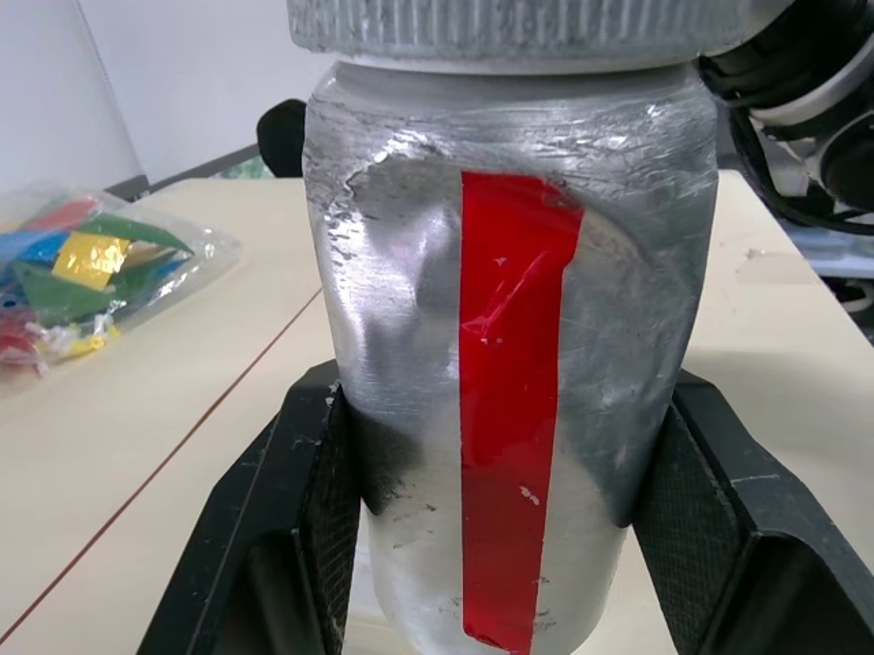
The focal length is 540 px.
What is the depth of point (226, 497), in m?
0.063
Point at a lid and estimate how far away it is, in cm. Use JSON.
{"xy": [489, 37], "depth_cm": 5.2}
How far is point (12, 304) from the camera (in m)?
0.322
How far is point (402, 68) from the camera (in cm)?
5.5
